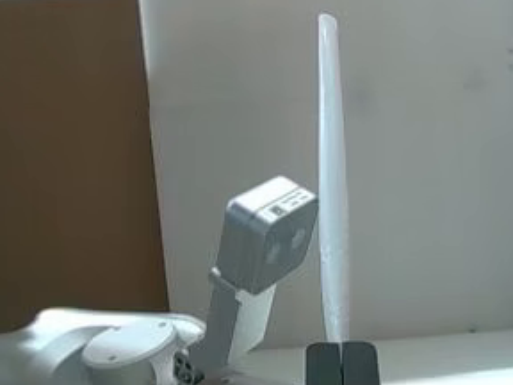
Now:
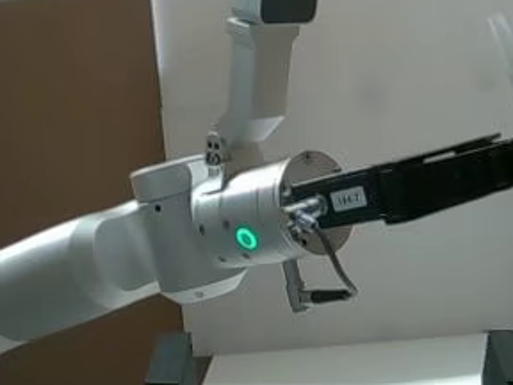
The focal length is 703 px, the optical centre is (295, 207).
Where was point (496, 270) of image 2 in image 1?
[482, 269]
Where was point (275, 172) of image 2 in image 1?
moved
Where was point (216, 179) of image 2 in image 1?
moved
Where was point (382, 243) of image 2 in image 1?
[369, 243]
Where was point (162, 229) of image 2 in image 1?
moved
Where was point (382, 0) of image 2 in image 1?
[369, 1]
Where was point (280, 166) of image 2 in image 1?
moved
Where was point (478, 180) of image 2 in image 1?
moved
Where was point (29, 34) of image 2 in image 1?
[16, 34]
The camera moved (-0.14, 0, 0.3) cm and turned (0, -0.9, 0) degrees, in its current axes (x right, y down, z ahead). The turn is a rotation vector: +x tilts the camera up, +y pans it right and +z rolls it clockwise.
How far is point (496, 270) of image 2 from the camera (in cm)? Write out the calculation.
Match in image 1: (482, 269)
Lens distortion: small
Corrected for the turn = (482, 269) rotated by (0, 0.9, 0) degrees = (494, 269)
Disparity in x = 494 − 496 = -2 px, too small to triangulate
Estimated depth ≈ 93.0 cm
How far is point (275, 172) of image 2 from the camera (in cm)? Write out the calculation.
Match in image 1: it moved, so can't triangulate
Estimated depth ≈ 36.7 cm
